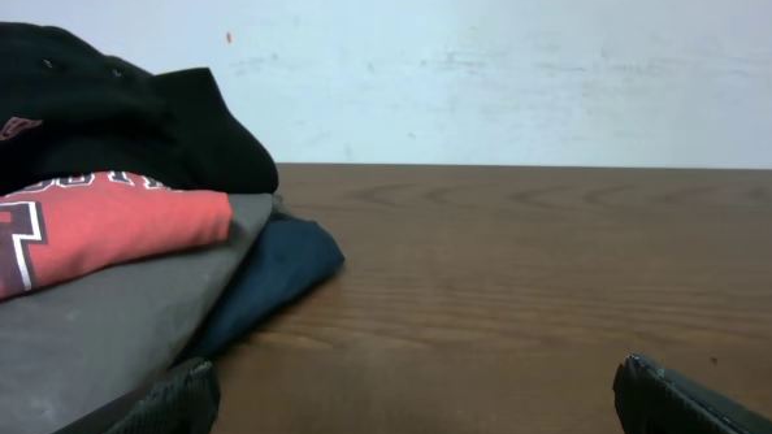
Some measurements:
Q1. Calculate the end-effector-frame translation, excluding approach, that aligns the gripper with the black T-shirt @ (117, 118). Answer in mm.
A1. 178 millimeters left; 22 millimeters up

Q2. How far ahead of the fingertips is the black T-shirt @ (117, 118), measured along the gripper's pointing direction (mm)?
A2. Approximately 180 millimeters

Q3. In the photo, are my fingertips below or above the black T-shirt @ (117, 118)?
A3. Below

